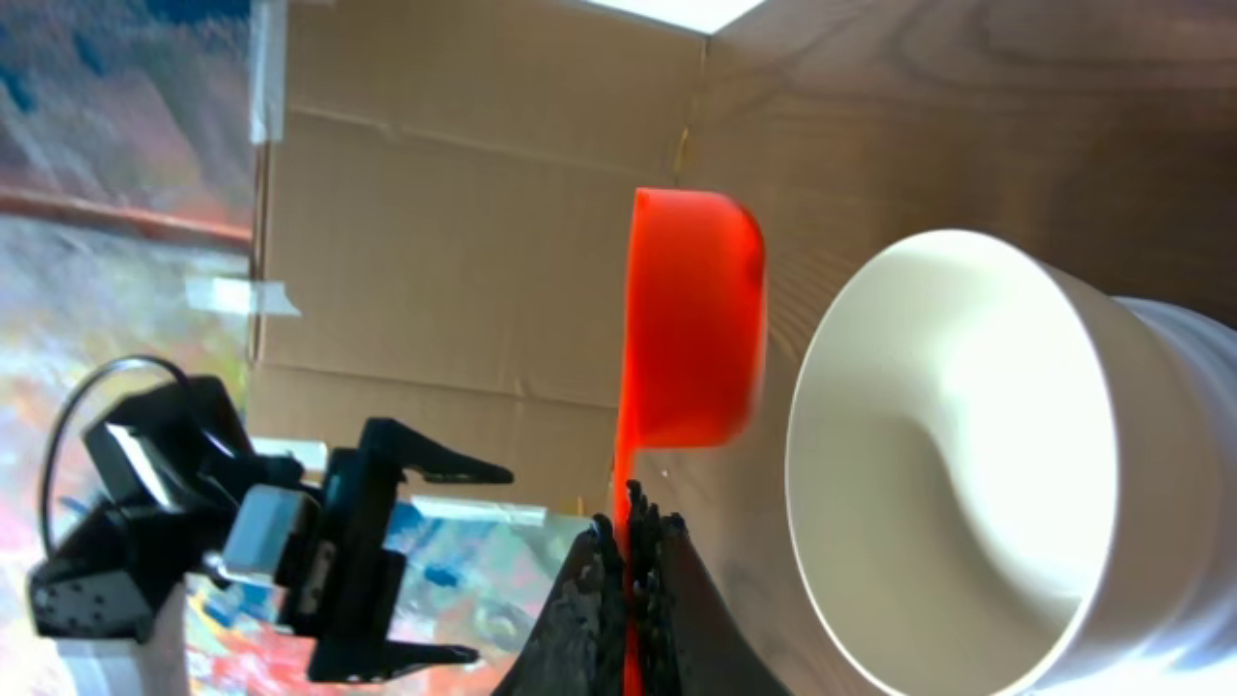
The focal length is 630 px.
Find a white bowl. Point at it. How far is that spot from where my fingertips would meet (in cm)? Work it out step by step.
Where the fingertips would meet: at (611, 575), depth ≈ 9.5 cm
White bowl: at (1002, 470), depth ≈ 26.0 cm
Ahead = object depth − fingertip depth = 26.0 − 9.5 = 16.5 cm
Right of the fingertips ≈ 16.3 cm
Down from the fingertips ≈ 1.8 cm
Straight-line distance = √(ahead² + right² + down²) = √(16.5² + 16.3² + 1.8²) = 23.3 cm
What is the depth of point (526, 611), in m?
1.18
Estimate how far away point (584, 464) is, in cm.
110.0
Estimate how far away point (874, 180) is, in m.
0.45
